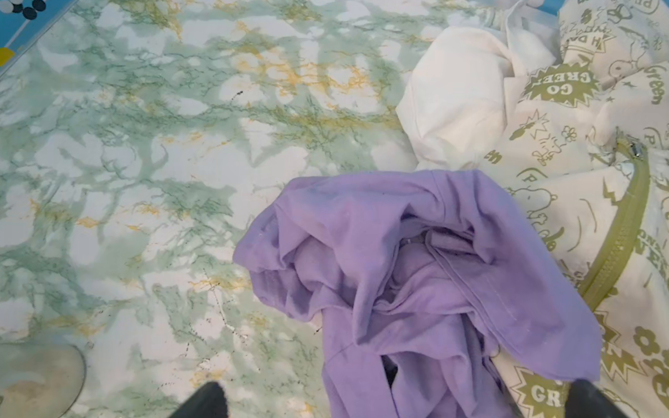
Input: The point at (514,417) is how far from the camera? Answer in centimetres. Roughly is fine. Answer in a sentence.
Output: The distance between the lens and the point at (514,417) is 28 cm.
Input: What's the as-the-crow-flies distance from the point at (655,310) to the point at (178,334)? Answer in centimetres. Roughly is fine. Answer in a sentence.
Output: The distance from the point at (655,310) to the point at (178,334) is 40 cm.
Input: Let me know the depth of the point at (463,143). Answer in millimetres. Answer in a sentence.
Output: In this image, the depth of the point at (463,143) is roughly 348 mm.
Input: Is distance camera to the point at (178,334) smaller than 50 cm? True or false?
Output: True
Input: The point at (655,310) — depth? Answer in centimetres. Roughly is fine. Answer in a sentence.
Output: The point at (655,310) has a depth from the camera of 21 cm.
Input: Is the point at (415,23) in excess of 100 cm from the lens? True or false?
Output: False
